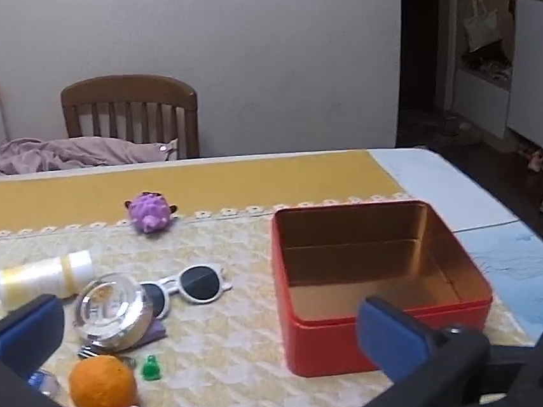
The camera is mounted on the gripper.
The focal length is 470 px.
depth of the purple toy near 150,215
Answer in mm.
579
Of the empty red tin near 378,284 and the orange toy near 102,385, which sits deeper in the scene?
empty red tin
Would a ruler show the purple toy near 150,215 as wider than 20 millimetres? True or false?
true
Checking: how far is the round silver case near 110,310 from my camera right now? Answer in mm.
417
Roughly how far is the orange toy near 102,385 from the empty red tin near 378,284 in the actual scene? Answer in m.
0.296
